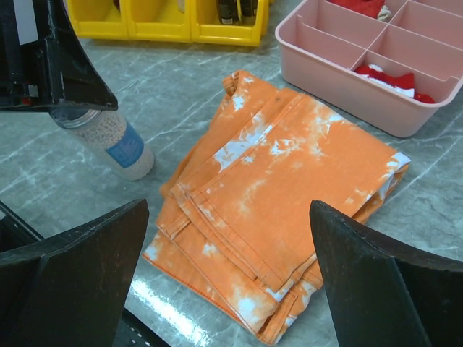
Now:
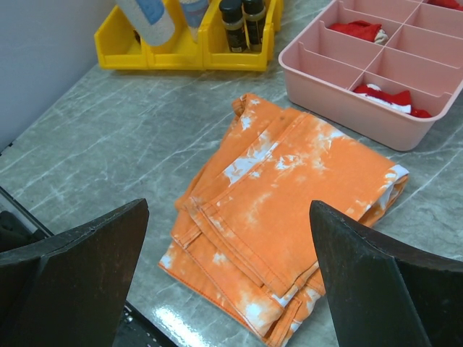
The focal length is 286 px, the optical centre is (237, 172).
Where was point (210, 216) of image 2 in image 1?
[200, 204]
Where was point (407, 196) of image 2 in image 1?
[405, 185]
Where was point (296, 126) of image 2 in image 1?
[292, 107]
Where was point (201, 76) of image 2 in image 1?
[188, 50]
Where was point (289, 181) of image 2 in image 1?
[284, 167]
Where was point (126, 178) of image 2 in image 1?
[106, 160]
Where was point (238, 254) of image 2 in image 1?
[230, 246]
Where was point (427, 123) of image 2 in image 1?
[432, 109]
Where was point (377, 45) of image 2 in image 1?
[380, 22]
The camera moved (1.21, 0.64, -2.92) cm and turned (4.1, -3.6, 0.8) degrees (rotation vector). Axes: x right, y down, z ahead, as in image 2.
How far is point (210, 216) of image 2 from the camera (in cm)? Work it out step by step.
Match in image 1: (200, 204)
Lens distortion: small
With the camera's turn undone = (200, 204) rotated by (-4.1, 3.6, -0.8) degrees = (218, 225)
Parallax in y = 225 - 216 = 9 px, too small to triangulate
Depth by eye: about 36.5 cm
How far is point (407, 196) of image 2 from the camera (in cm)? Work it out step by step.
Match in image 1: (405, 185)
Lens distortion: small
With the camera's turn undone = (405, 185) rotated by (-4.1, 3.6, -0.8) degrees = (432, 204)
Parallax in x = 432 - 407 = 25 px
Pixels from centre = 432 - 237 = 195 px
Depth = (focal length * move right - pixels from centre * move ahead) / parallax = (286 * 1.21 - 195 * (-2.92)) / 25 = (346.06 - (-569.4)) / 25 = 915.46 / 25 = 36.6 cm
